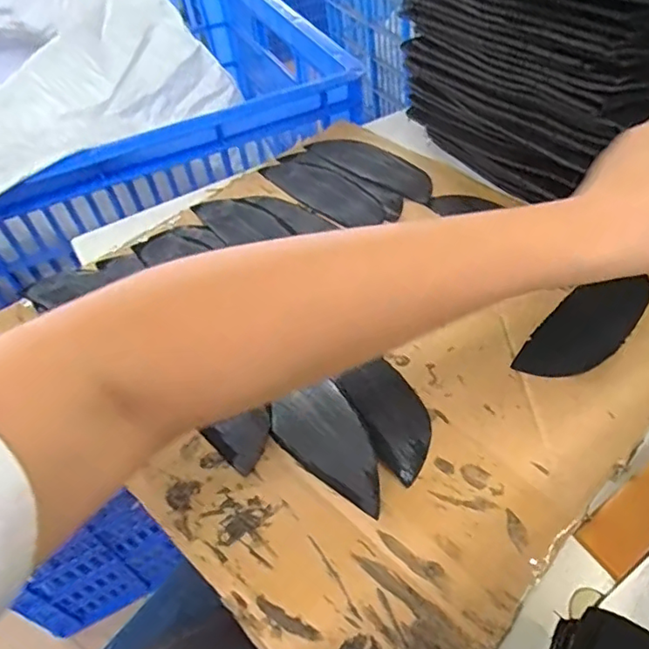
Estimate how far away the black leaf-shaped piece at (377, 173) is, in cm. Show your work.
Opposite edges: (312, 143), (431, 194)
True size ≈ 12.0 cm
Apparent size = √((431 − 312)² + (194 − 143)²) = 129 px
Focal length ≈ 580 px
Distance from the camera = focal length × true size ÷ apparent size = 580 × 12.0 ÷ 129 = 54.0 cm
